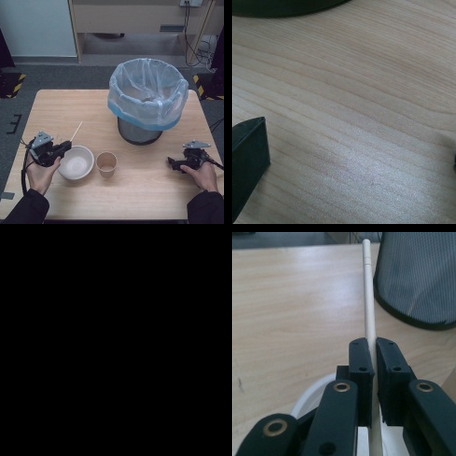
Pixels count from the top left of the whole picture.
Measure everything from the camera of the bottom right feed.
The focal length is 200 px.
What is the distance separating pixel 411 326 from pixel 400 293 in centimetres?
5.9

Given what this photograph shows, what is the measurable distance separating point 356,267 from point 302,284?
13.8 centimetres

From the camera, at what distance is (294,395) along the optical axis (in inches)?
8.80

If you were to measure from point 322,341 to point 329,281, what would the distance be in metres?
0.155

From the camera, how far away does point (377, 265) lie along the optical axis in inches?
13.85

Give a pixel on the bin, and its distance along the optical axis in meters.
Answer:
(441, 274), 0.268 meters

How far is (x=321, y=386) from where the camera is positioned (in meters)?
0.185

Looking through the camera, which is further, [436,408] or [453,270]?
[453,270]

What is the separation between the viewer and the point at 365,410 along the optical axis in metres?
0.080

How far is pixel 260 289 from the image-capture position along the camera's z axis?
33.3 cm

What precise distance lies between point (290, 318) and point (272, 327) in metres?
0.030

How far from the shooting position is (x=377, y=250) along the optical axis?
515 mm

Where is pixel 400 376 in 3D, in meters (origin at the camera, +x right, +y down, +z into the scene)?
(0.022, 0.012, 0.076)

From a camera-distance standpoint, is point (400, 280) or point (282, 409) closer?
point (282, 409)

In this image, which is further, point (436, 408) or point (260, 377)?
point (260, 377)

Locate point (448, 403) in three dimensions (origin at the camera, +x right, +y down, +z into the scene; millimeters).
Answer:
(33, 18, 61)

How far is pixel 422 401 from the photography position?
63 millimetres

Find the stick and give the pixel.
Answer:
[368,297]

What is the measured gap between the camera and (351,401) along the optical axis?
0.064 meters
